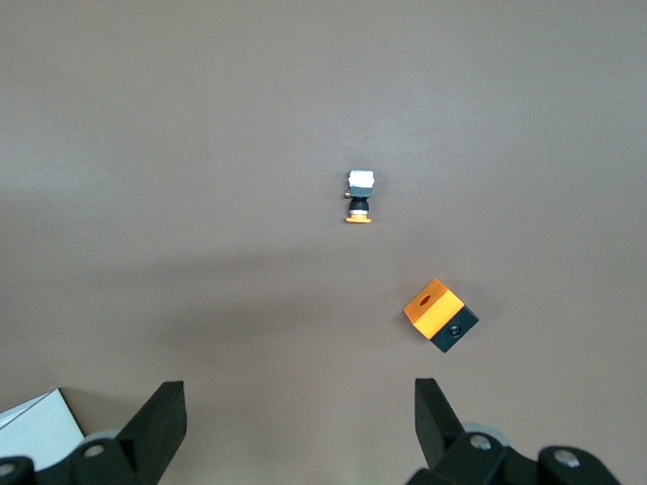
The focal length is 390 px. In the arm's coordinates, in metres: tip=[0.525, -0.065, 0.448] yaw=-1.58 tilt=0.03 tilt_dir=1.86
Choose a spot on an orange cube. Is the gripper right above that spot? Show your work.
Orange cube: at (441, 314)
Going straight down, the gripper lands at: (325, 245)
Gap right in the image ≈ 0.164 m
Gap up in the image ≈ -0.090 m
Image right, in the arm's axes = (cos(yaw), sin(yaw)) = (cos(-1.58), sin(-1.58)) = (-0.009, -1.000)
Image up, in the arm's axes = (-sin(yaw), cos(yaw)) = (1.000, -0.009)
Move = gap right * image right + gap up * image up = 0.164 * (-0.009, -1.000) + (-0.090) * (1.000, -0.009) = (-0.091, -0.163) m
Target = tip + move = (0.525, -0.065) + (-0.091, -0.163) = (0.434, -0.228) m
Distance to move = sqrt((-0.091)^2 + (-0.163)^2) = 0.187 m
Lined up (within 0.02 m)? 0.187 >= 0.02, so no
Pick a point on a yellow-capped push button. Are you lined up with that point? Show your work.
Yellow-capped push button: at (359, 195)
Going straight down, the gripper lands at: (325, 245)
Gap right in the image ≈ 0.051 m
Gap up in the image ≈ 0.077 m
Image right, in the arm's axes = (cos(yaw), sin(yaw)) = (cos(-1.58), sin(-1.58)) = (-0.009, -1.000)
Image up, in the arm's axes = (-sin(yaw), cos(yaw)) = (1.000, -0.009)
Move = gap right * image right + gap up * image up = 0.051 * (-0.009, -1.000) + 0.077 * (1.000, -0.009) = (0.077, -0.052) m
Target = tip + move = (0.525, -0.065) + (0.077, -0.052) = (0.602, -0.117) m
Distance to move = sqrt(0.077^2 + (-0.052)^2) = 0.093 m
Lined up (within 0.02 m)? 0.093 >= 0.02, so no
